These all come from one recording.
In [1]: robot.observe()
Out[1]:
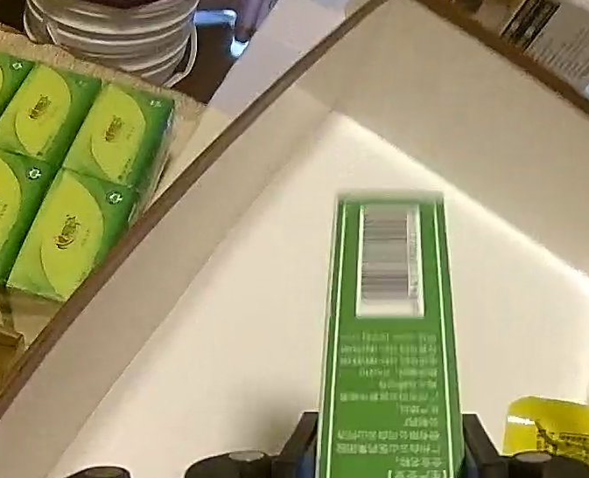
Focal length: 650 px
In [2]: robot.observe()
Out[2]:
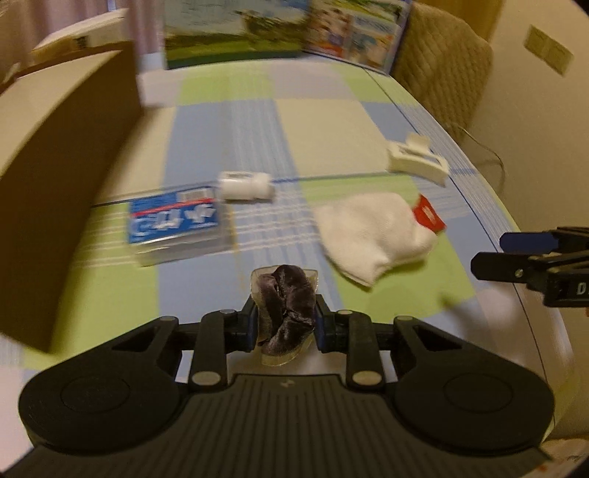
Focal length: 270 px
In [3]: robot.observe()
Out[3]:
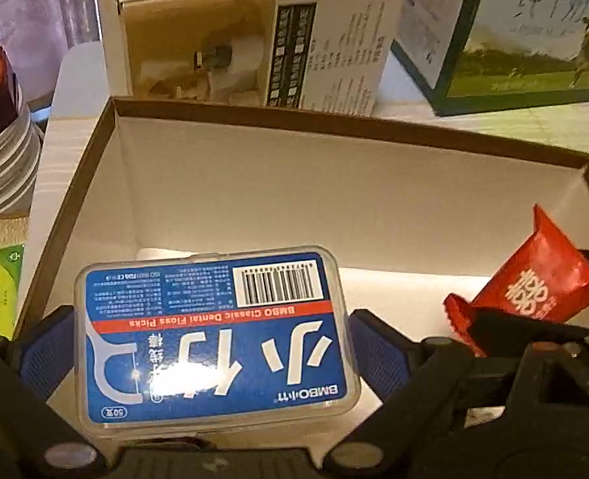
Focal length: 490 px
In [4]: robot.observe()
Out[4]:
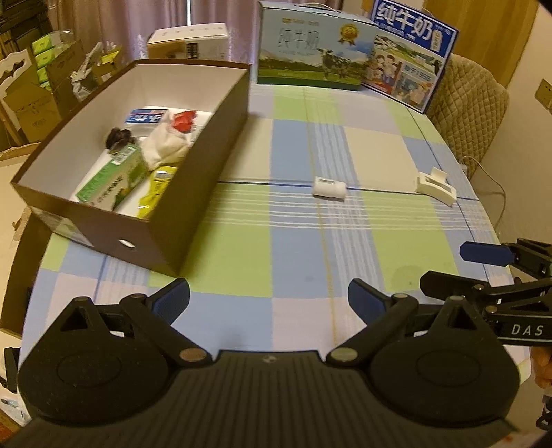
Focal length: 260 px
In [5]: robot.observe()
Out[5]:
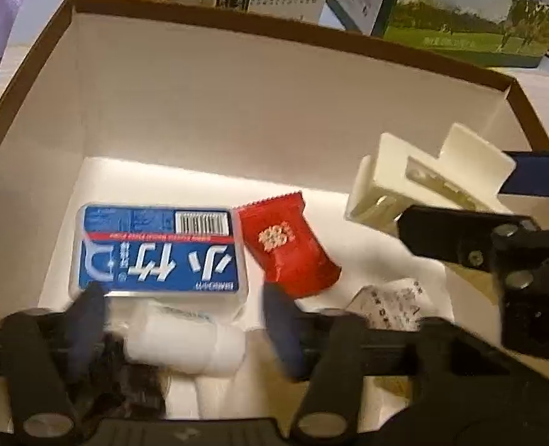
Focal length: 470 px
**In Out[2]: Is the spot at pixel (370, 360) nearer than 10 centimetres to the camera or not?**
yes

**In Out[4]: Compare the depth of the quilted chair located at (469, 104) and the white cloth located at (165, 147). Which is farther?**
the quilted chair

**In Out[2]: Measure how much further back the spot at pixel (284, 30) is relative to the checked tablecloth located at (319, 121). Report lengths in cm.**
6.8 centimetres

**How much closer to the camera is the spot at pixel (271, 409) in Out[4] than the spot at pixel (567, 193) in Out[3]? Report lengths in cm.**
19.4 centimetres

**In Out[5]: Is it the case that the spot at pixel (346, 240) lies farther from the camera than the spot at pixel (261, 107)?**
yes

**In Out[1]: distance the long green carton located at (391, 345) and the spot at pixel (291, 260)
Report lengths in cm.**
23.4 centimetres

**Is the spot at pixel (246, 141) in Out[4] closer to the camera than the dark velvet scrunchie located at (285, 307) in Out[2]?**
no

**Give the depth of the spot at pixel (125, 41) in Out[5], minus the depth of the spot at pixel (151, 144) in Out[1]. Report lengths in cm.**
-42.4 centimetres

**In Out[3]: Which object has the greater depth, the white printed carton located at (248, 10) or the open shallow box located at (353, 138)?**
the white printed carton

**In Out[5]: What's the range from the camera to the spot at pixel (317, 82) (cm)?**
23.6 centimetres

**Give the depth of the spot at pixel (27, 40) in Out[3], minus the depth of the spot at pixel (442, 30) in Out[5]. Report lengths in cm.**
77.0 centimetres

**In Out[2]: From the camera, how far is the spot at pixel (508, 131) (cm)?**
63.5 centimetres

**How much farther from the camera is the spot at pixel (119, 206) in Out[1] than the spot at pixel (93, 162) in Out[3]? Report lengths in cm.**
39.2 centimetres

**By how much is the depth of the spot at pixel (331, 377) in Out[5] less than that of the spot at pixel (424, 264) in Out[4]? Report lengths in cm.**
25.2 centimetres

